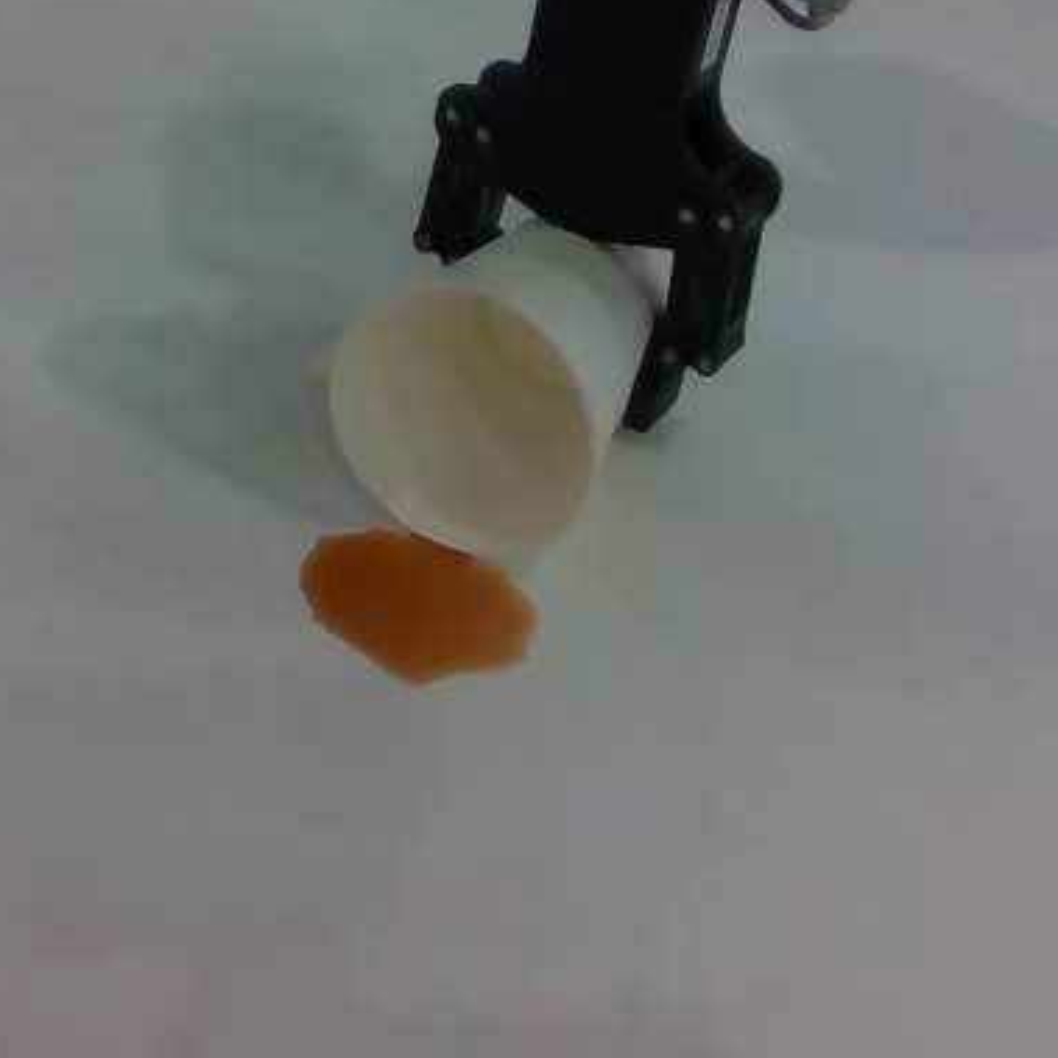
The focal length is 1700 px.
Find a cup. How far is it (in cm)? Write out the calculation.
Position in the image: (473, 420)
Edge pixels: (416, 531), (545, 225)
Span in pixels = √((545 − 416)² + (531 − 225)²) = 332 px
True span ≈ 8.5 cm
Depth = focal length × true span ÷ span in pixels = 1700 × 8.5 ÷ 332 = 43.5 cm
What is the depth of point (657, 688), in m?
0.401
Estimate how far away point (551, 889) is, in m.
0.356
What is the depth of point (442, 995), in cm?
33.5
